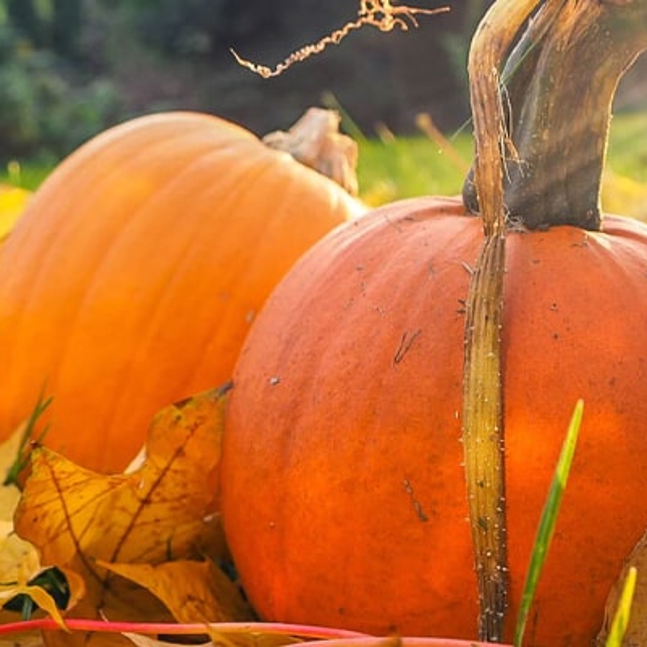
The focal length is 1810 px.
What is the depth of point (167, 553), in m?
0.697
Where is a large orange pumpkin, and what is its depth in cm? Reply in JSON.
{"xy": [136, 282], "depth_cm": 79.4}
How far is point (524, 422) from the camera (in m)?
0.617
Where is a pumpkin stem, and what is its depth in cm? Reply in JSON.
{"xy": [321, 146], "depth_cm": 86.7}
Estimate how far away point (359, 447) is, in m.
0.636
